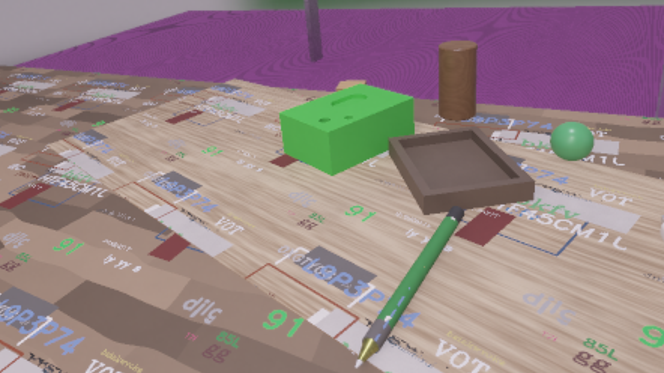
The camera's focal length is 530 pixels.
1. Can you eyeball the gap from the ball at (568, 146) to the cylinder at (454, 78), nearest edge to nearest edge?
9.6 cm
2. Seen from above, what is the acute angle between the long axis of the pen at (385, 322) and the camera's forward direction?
32 degrees
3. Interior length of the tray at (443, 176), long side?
8.8 cm
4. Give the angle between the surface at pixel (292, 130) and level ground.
90 degrees
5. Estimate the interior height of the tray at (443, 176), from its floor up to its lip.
0.8 cm
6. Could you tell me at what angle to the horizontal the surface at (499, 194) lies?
89 degrees
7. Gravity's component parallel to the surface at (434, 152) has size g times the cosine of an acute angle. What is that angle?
89 degrees
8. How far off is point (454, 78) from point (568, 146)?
12.7 cm
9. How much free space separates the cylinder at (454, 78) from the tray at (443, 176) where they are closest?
5.2 cm
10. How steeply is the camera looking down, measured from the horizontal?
29 degrees
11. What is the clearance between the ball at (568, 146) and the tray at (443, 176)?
3.9 cm
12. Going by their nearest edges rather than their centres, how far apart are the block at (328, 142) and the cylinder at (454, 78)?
5.3 cm
